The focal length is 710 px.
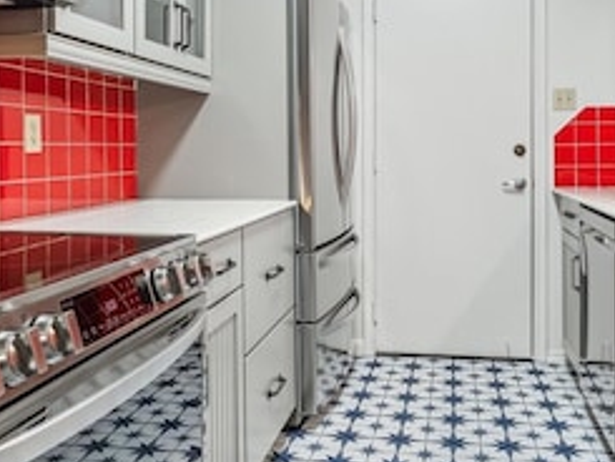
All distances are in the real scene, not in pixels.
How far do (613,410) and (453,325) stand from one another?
4.05ft

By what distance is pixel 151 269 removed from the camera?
4.51 feet

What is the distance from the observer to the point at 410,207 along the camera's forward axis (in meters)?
3.51

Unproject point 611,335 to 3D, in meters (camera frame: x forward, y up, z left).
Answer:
(2.32, -0.33, -1.00)

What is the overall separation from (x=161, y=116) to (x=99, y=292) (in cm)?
155

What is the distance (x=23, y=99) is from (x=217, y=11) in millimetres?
855

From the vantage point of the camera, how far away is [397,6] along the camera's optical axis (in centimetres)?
340

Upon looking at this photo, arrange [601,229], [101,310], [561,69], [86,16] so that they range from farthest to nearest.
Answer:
[561,69] > [601,229] > [86,16] > [101,310]

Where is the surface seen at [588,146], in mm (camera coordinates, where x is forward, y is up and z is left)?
(3295, 406, -1344)

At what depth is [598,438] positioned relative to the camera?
2.56 metres

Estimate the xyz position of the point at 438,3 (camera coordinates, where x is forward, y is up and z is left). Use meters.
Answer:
(3.36, 1.12, -0.64)

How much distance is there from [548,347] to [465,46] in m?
1.51

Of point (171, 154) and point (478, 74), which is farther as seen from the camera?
point (478, 74)

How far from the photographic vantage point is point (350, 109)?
116 inches

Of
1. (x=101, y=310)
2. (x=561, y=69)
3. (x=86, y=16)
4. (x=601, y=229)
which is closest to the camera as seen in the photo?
(x=101, y=310)

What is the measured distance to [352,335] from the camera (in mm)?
3505

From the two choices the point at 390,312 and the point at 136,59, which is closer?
the point at 136,59

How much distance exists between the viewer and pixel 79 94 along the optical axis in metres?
2.24

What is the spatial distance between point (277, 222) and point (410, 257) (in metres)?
1.31

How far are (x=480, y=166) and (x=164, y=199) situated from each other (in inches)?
62.1

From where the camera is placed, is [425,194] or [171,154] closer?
[171,154]

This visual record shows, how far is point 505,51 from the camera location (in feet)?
10.9

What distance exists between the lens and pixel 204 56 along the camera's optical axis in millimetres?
2495
